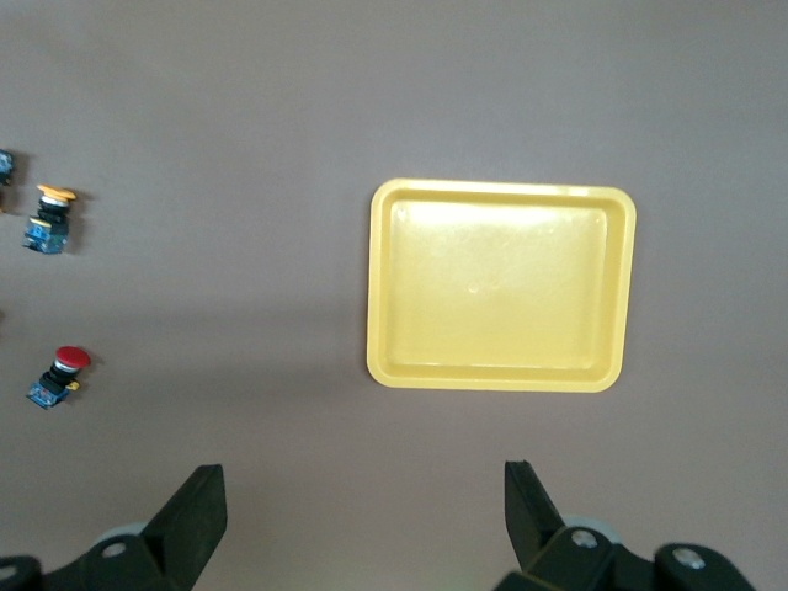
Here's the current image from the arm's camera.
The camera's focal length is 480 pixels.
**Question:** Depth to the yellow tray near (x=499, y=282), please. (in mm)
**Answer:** 627 millimeters

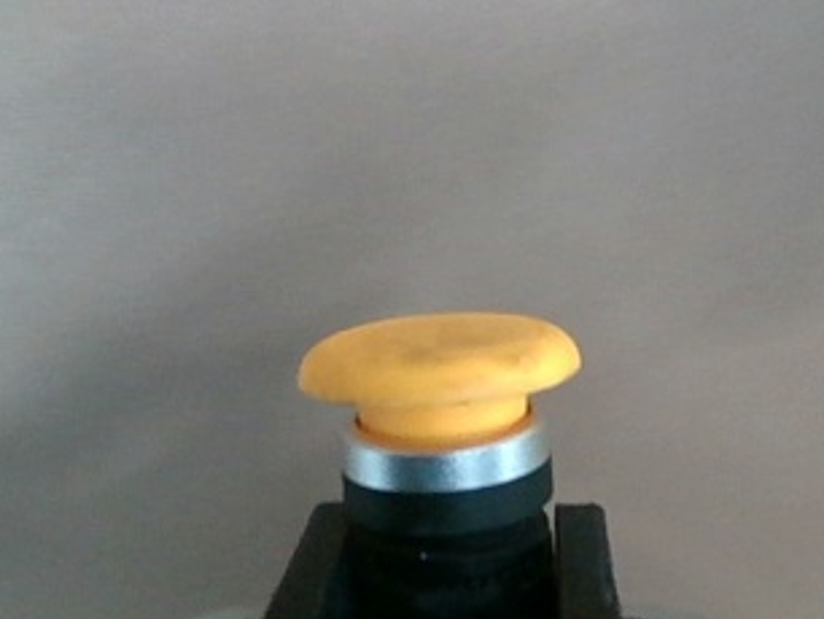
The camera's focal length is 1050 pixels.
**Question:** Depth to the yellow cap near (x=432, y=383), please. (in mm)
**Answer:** 132 millimeters

